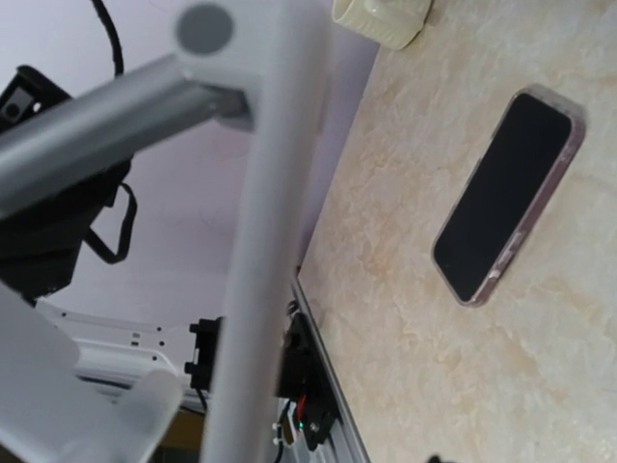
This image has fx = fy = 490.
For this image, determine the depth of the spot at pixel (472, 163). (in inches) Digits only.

15.0

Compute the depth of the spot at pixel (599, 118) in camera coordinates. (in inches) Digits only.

10.4

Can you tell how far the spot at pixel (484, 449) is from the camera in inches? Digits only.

11.6

